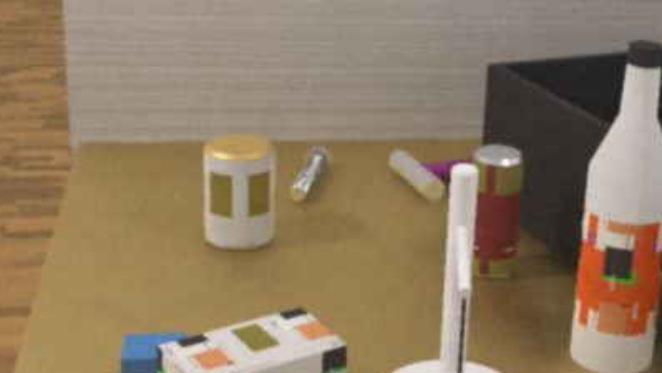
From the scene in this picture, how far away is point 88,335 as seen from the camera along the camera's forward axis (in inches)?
44.85

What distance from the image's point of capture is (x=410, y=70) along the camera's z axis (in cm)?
162.4

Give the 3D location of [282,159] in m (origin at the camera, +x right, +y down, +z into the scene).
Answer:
(-0.062, -0.035, 1.576)

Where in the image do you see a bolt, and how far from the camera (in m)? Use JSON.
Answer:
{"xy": [312, 168], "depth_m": 1.485}

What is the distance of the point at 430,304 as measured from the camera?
47.37 inches

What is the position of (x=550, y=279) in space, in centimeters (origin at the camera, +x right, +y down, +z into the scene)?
(23.1, 9.9, 125.8)

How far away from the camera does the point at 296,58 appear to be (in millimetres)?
1603

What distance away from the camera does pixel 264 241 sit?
1320mm

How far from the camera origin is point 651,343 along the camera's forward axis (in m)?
1.08

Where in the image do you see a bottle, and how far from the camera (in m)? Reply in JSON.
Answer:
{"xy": [624, 229], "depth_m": 1.024}

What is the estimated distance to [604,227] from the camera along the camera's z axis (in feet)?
3.39

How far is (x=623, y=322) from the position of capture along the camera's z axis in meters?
1.06
